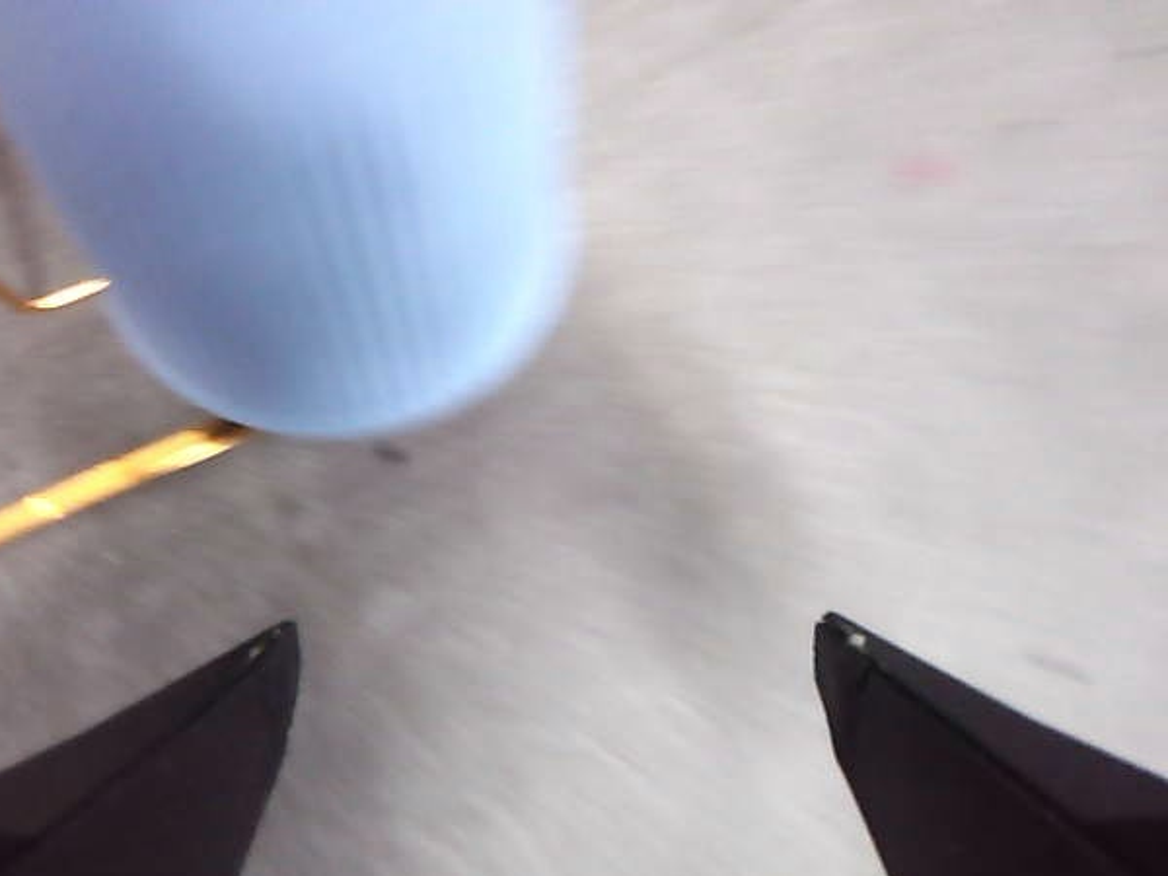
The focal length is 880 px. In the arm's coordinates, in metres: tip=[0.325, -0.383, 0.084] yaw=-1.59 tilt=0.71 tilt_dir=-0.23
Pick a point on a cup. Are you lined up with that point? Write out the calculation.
Cup: at (314, 217)
Spot straight below the gripper: (509, 687)
Offset right in the image ≈ -0.036 m
Offset up in the image ≈ 0.048 m
Image right, in the arm's axes = (cos(yaw), sin(yaw)) = (cos(-1.59), sin(-1.59)) = (-0.019, -1.000)
Image up, in the arm's axes = (-sin(yaw), cos(yaw)) = (1.000, -0.019)
Move = offset right × image right + offset up × image up = -0.036 × (-0.019, -1.000) + 0.048 × (1.000, -0.019) = (0.049, 0.035) m
Goal = tip + move = (0.325, -0.383) + (0.049, 0.035) = (0.374, -0.348) m
Length of the move = √(0.049² + 0.035²) = 0.060 m
Lined up (within 0.02 m)? 0.060 ≥ 0.02, so no
